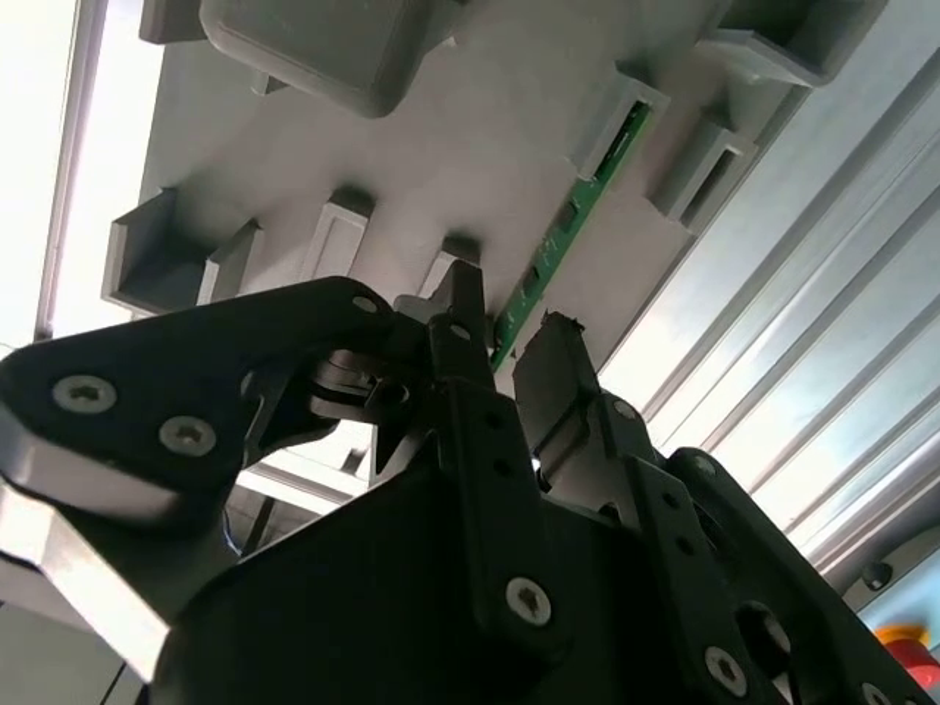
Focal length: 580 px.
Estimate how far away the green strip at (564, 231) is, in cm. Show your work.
True size ≈ 10.6 cm
Edges: (496, 345), (641, 103)
Size in pixels = √((641 − 496)² + (345 − 103)²) = 282 px
Distance = focal length × true size ÷ size in pixels = 580 × 10.6 ÷ 282 = 21.8 cm
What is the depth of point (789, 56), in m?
0.169
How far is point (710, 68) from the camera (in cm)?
20.5
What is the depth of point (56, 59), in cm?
21.1
